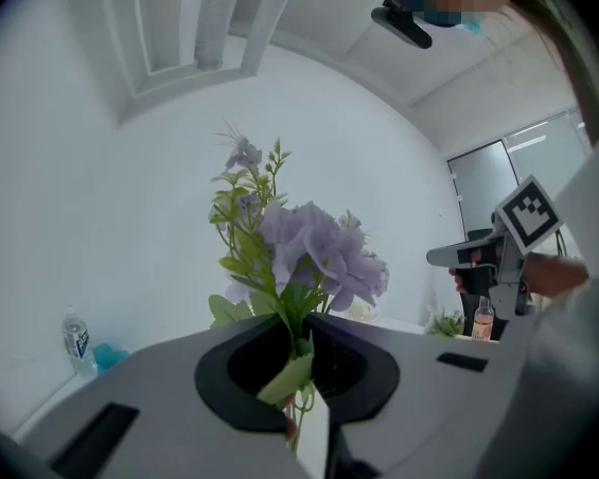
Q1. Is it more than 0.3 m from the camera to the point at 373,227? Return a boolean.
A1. True

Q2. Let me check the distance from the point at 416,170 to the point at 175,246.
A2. 1.666 m

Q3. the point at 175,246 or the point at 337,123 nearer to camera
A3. The point at 175,246

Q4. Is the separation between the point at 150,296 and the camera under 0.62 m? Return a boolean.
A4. True

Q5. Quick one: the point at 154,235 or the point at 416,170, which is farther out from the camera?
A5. The point at 416,170

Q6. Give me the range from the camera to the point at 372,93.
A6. 1.062 m

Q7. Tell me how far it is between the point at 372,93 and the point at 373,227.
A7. 1.317 m

